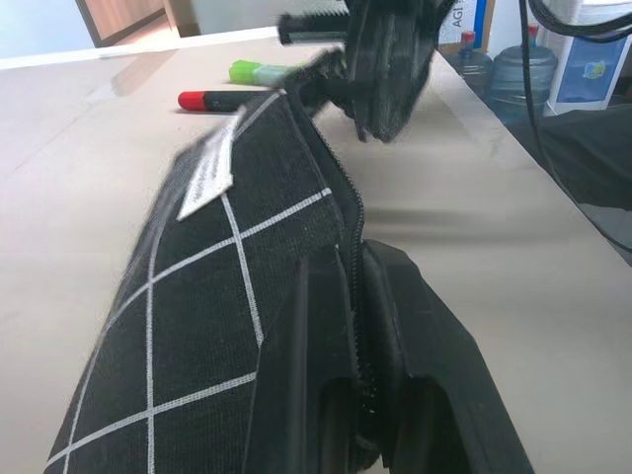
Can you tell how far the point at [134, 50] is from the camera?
approximately 25.7 in
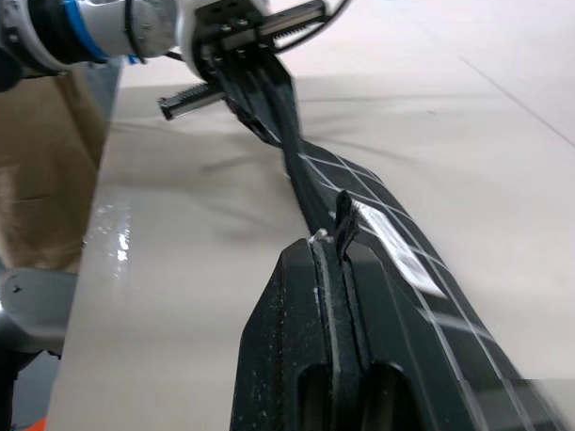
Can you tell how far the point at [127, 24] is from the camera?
approximately 10.2 in
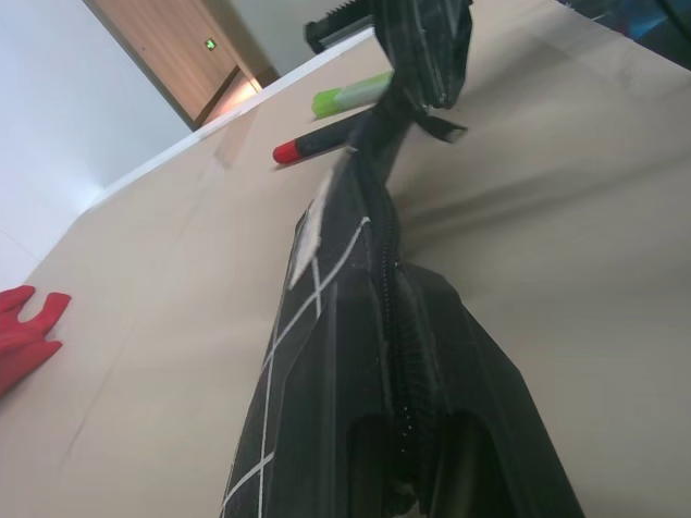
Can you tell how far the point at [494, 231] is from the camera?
approximately 7.8 in
